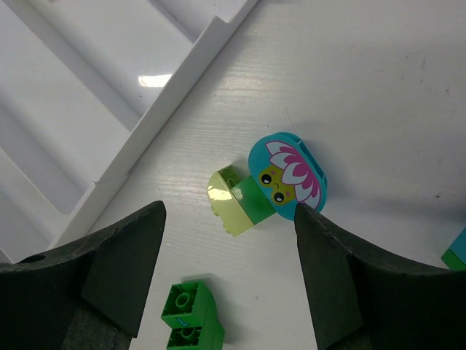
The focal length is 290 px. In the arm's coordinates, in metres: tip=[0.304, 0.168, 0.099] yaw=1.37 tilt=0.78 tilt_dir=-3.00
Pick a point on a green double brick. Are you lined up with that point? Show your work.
Green double brick: at (190, 310)
Spot straight below the gripper: (255, 189)
Offset right in the picture ≈ -0.058 m
Offset up in the picture ≈ -0.111 m
Picture right, in the arm's axes = (cos(yaw), sin(yaw)) = (cos(1.37), sin(1.37)) = (0.199, 0.980)
Picture up, in the arm's axes = (-sin(yaw), cos(yaw)) = (-0.980, 0.199)
Move = offset right * picture right + offset up * picture up = -0.058 * (0.199, 0.980) + (-0.111) * (-0.980, 0.199) = (0.097, -0.079) m
Target = tip + move = (0.304, 0.168) + (0.097, -0.079) = (0.401, 0.089) m
Distance to move = sqrt(0.097^2 + (-0.079)^2) = 0.125 m
Lined up (within 0.02 m)? 0.125 >= 0.02, so no
